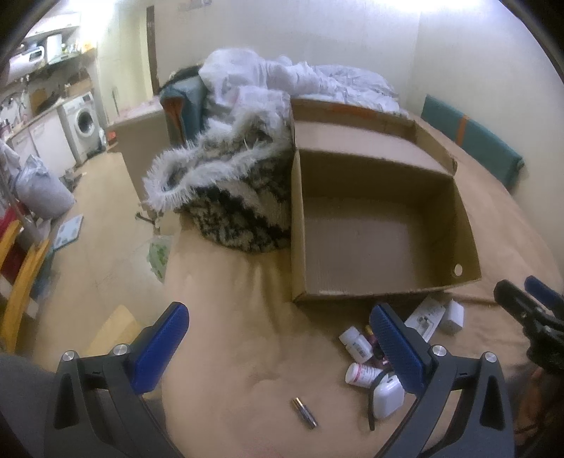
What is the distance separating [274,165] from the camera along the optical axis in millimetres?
320

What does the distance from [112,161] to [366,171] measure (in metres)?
2.254

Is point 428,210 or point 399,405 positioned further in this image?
point 428,210

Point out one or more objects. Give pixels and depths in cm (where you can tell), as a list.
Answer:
- black-and-white furry blanket [232, 190]: 30.9 cm
- yellow chair [20, 279]
- white earbud case [387, 396]: 16.4 cm
- small battery [304, 412]: 18.4 cm
- white plug charger [452, 315]: 24.2 cm
- empty open cardboard box [373, 240]: 33.3 cm

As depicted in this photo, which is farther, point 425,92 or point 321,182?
point 425,92

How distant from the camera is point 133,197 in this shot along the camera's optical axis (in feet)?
3.802

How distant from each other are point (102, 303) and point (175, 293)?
2.566 feet

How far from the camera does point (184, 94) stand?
1.266 ft

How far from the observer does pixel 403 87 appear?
1290 millimetres

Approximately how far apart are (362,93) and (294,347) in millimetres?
1465

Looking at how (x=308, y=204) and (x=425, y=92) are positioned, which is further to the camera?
(x=425, y=92)

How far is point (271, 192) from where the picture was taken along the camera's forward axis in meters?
0.318

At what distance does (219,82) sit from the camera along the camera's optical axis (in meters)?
0.454

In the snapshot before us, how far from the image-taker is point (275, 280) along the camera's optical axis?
0.984 feet

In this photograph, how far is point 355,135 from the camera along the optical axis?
0.338 m

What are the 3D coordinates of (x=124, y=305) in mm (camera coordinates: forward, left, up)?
(705, 642, -272)

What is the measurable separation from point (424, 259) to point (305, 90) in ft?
2.836

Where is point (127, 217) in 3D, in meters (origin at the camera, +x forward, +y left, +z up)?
(1.038, 0.888, 0.129)
